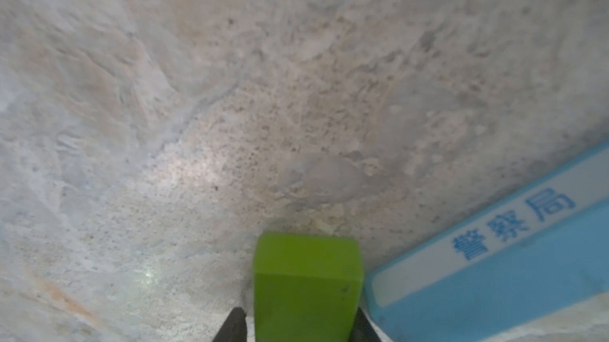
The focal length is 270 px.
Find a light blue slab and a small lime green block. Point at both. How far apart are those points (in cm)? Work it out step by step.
Light blue slab: at (591, 229), depth ≈ 6.0 cm
Small lime green block: at (308, 269), depth ≈ 7.3 cm
Offset across the image ≈ 6.4 cm
Depth offset = 7.3 − 6.0 = 1.3 cm
Total distance = √(offset across the image² + depth offset²) = √(6.4² + 1.3²) = 6.5 cm
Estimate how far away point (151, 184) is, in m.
0.079
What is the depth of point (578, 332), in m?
0.101
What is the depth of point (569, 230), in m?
0.060
